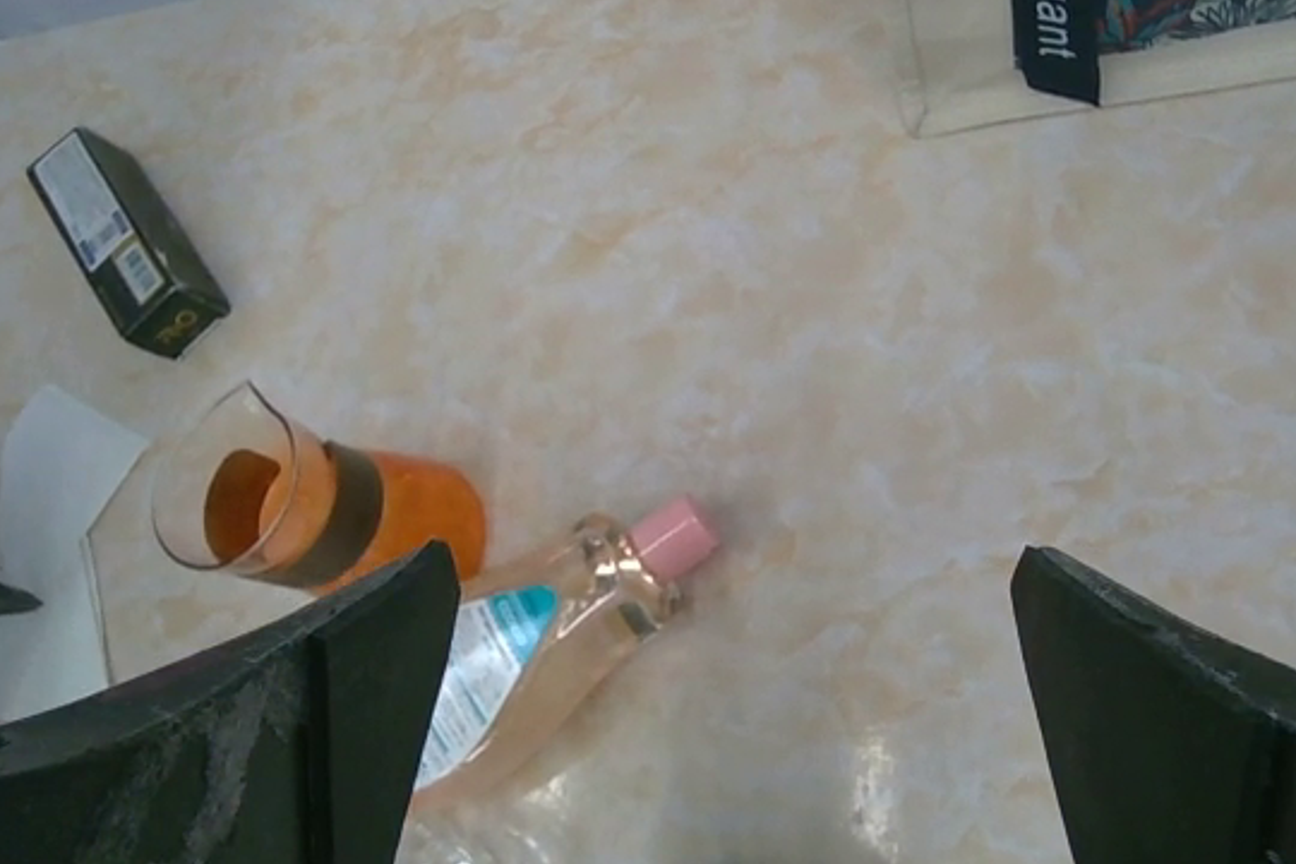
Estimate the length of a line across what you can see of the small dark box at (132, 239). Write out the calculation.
True size ≈ 6.4 cm
Endpoints: (85, 269), (172, 214)
Apparent size = sqrt((172 - 85)^2 + (269 - 214)^2) = 103 px
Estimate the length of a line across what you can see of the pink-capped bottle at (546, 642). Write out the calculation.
True size ≈ 7.3 cm
Endpoints: (480, 574), (592, 689)
Apparent size = sqrt((592 - 480)^2 + (689 - 574)^2) = 161 px
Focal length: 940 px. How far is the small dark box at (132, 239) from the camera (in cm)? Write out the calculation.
Distance from the camera = focal length * true size / apparent size = 940 * 6.4 / 103 = 58.4 cm
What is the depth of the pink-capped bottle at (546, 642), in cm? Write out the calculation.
Distance from the camera = focal length * true size / apparent size = 940 * 7.3 / 161 = 42.6 cm
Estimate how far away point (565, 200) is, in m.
0.539
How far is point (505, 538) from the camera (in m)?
0.482
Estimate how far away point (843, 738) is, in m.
0.405
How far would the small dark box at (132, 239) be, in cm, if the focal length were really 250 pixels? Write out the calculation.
Distance from the camera = focal length * true size / apparent size = 250 * 6.4 / 103 = 15.5 cm
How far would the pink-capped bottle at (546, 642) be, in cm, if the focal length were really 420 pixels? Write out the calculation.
Distance from the camera = focal length * true size / apparent size = 420 * 7.3 / 161 = 19.0 cm
